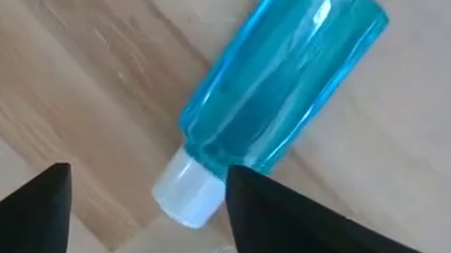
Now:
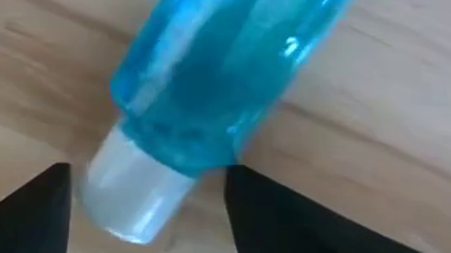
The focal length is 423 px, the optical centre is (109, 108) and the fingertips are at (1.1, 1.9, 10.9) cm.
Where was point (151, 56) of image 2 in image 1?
[207, 92]
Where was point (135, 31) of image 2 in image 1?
[210, 59]
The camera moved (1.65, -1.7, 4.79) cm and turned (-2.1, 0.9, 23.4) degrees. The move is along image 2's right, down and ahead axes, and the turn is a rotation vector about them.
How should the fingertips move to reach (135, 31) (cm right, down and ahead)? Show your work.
Match in image 1: (210, 59)
Lens distortion: small
With the camera's turn undone = (210, 59) rotated by (2.1, -0.9, -23.4) degrees = (173, 9)
Shift in x = 173 - 135 = 38 px
Pixels from centre = 173 - 109 = 64 px
Depth = (focal length · move right - pixels from centre · move ahead) / shift = (423 · 1.65 - 64 · 4.79) / 38 = (697.95 - 306.56) / 38 = 391.39 / 38 = 10.3 cm
Right of the camera = (x - centre x) · depth / focal length = (135 - 109) · 10.3 / 423 = 0.6 cm
Down from the camera = (y - centre y) · depth / focal length = (31 - 108) · 10.3 / 423 = -1.9 cm
Offset = (right, down, depth) - fingertips = (0.6, -1.9, 10.3) - (1.1, 1.9, 10.9) = (-0.5, -3.8, -0.6) cm
Between the fingers? no
